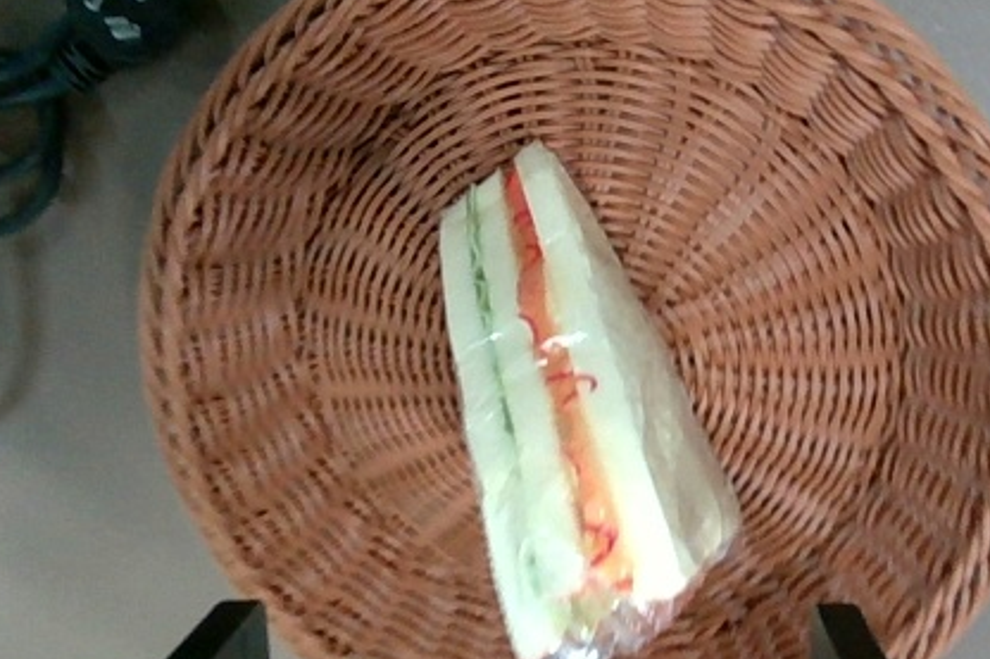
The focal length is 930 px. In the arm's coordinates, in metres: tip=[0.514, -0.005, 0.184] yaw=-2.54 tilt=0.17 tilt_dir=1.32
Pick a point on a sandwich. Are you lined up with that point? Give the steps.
Sandwich: pixel (574, 429)
Going straight down, the gripper lands at: (605, 438)
Error right in the image ≈ -0.009 m
Error up in the image ≈ 0.001 m
Image right, in the arm's axes = (cos(yaw), sin(yaw)) = (cos(-2.54), sin(-2.54)) = (-0.824, -0.566)
Image up, in the arm's axes = (-sin(yaw), cos(yaw)) = (0.566, -0.824)
Move = error right · image right + error up · image up = -0.009 · (-0.824, -0.566) + 0.001 · (0.566, -0.824) = (0.008, 0.004) m
Goal = tip + move = (0.514, -0.005) + (0.008, 0.004) = (0.522, -0.001) m
Length of the move = √(0.008² + 0.004²) = 0.009 m
Lined up (within 0.02 m)? 0.009 < 0.02, so yes
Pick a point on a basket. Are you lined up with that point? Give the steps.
Basket: pixel (895, 212)
Going straight down, the gripper lands at: (605, 438)
Error right in the image ≈ 0.084 m
Error up in the image ≈ 0.047 m
Image right, in the arm's axes = (cos(yaw), sin(yaw)) = (cos(-2.54), sin(-2.54)) = (-0.824, -0.566)
Image up, in the arm's axes = (-sin(yaw), cos(yaw)) = (0.566, -0.824)
Move = error right · image right + error up · image up = 0.084 · (-0.824, -0.566) + 0.047 · (0.566, -0.824) = (-0.043, -0.086) m
Goal = tip + move = (0.514, -0.005) + (-0.043, -0.086) = (0.471, -0.091) m
Length of the move = √((-0.043)² + (-0.086)²) = 0.096 m
Lined up (within 0.02 m)? 0.096 ≥ 0.02, so no
